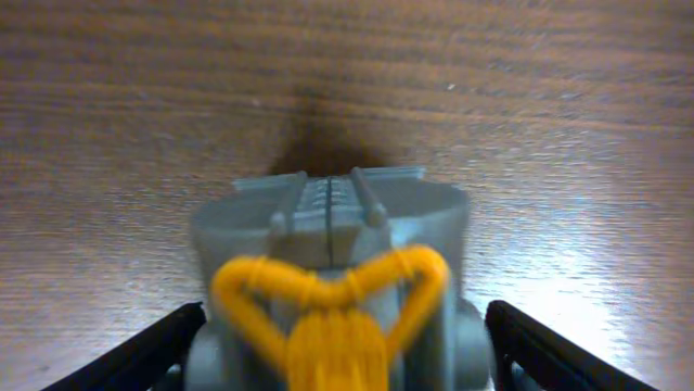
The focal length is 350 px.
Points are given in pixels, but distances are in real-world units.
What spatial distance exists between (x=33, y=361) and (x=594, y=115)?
21.1 cm

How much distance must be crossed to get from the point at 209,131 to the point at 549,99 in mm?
109

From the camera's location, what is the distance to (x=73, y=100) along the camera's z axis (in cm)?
10.7

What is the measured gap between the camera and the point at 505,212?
0.395ft

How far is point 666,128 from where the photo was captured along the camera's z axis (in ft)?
0.38

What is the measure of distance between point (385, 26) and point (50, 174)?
115mm

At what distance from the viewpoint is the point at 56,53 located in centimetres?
10.4

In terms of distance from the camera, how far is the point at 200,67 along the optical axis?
0.11 m

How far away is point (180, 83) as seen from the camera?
107 millimetres

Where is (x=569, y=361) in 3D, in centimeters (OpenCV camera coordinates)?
(4.0, 2.9, 6.2)

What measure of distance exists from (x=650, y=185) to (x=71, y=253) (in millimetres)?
199

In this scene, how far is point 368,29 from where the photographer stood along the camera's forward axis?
0.11 metres

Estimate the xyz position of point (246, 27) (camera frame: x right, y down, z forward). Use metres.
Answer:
(-0.030, -0.050, 0.105)

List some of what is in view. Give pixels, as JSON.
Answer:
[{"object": "grey toy", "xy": [330, 222]}]

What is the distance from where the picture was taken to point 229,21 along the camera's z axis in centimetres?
10.4
